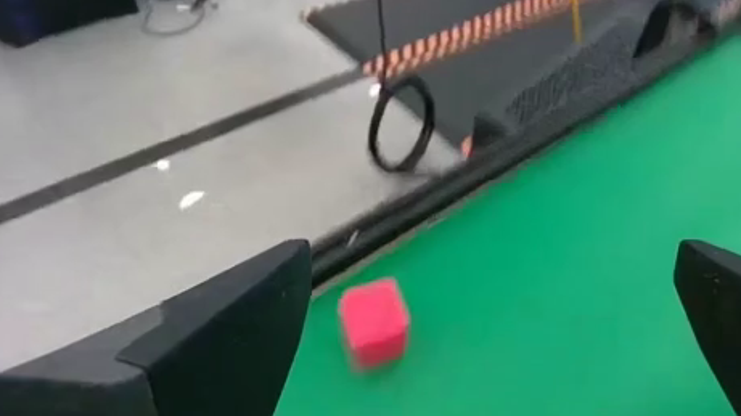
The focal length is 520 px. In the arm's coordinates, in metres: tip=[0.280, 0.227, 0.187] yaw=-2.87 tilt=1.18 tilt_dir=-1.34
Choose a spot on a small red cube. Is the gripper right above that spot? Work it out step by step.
Small red cube: at (373, 322)
Spot straight below the gripper: below the image
Error right in the image ≈ -0.033 m
Error up in the image ≈ 0.086 m
Image right, in the arm's axes = (cos(yaw), sin(yaw)) = (cos(-2.87), sin(-2.87)) = (-0.963, -0.268)
Image up, in the arm's axes = (-sin(yaw), cos(yaw)) = (0.268, -0.963)
Move = error right × image right + error up × image up = -0.033 × (-0.963, -0.268) + 0.086 × (0.268, -0.963) = (0.055, -0.074) m
New position = tip + move = (0.280, 0.227) + (0.055, -0.074) = (0.335, 0.153) m
Length of the move = √(0.055² + (-0.074)²) = 0.092 m
Lined up (within 0.02 m)? 0.092 ≥ 0.02, so no
